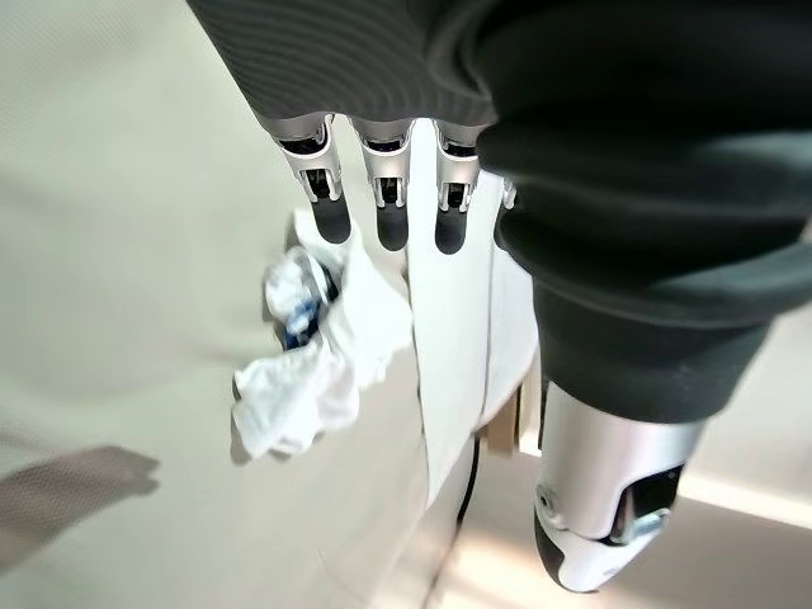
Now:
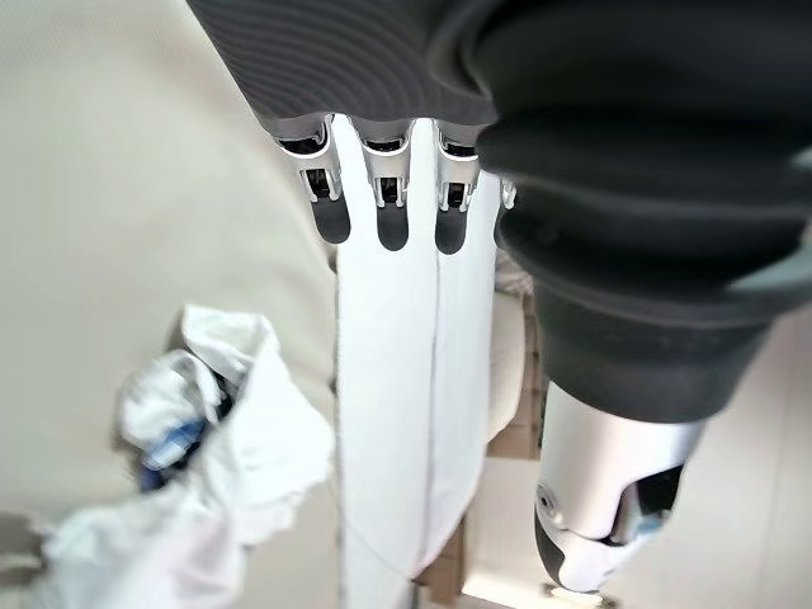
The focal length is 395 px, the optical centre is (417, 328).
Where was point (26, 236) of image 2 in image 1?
[188, 167]
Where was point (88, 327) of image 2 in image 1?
[236, 233]
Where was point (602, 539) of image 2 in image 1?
on the gripper
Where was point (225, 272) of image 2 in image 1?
hidden
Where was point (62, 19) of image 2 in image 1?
out of view
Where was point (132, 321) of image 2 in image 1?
[262, 227]
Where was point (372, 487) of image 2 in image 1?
[441, 357]
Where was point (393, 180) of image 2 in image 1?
on the gripper
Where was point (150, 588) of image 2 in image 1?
[304, 409]
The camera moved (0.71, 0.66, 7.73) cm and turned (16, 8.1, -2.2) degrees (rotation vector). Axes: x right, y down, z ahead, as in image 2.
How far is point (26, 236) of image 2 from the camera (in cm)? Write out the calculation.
Same point in image 1: (188, 167)
Lens distortion: small
With the camera's turn undone = (188, 167) rotated by (-16, -8.1, 2.2) degrees = (133, 267)
Disparity in x = 133 - 26 = 107 px
Pixels from centre = 133 - 417 = -284 px
Depth = (focal length * move right - pixels from centre * move ahead) / disparity = (395 * 0.71 - (-284) * 7.73) / 107 = (280.45 - (-2195.32)) / 107 = 2475.77 / 107 = 23.1 cm
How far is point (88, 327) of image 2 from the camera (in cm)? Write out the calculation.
Same point in image 1: (236, 233)
Lens distortion: small
With the camera's turn undone = (236, 233) rotated by (-16, -8.1, 2.2) degrees = (172, 334)
Disparity in x = 172 - 88 = 84 px
Pixels from centre = 172 - 417 = -245 px
Depth = (focal length * move right - pixels from centre * move ahead) / disparity = (395 * 0.71 - (-245) * 7.73) / 84 = (280.45 - (-1893.85)) / 84 = 2174.3 / 84 = 25.9 cm
